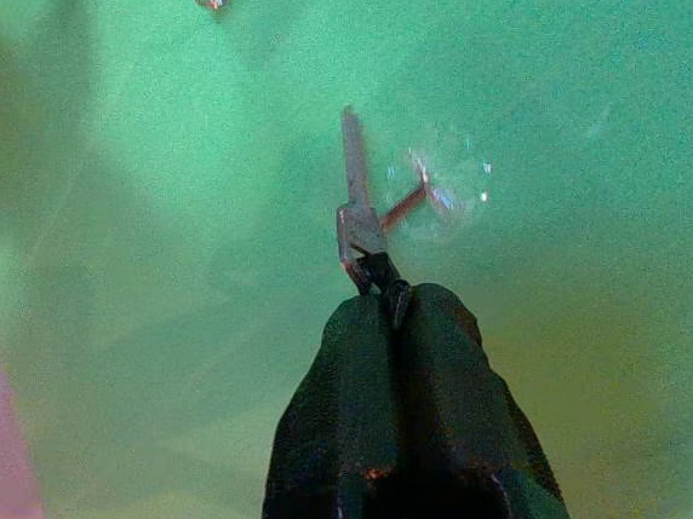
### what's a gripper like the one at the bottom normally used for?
It's used for grasping and moving objects.

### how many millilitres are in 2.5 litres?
There are 2500 millilitres in 2.5 litres.

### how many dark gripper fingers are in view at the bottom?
Two fingers

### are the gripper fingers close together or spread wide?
Close together

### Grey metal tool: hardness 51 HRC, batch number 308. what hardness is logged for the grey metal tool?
The grey metal tool's hardness is logged as 51 HRC.

### What distance separates the spot near (358, 223) from the camera?
Estimated at 115mm.

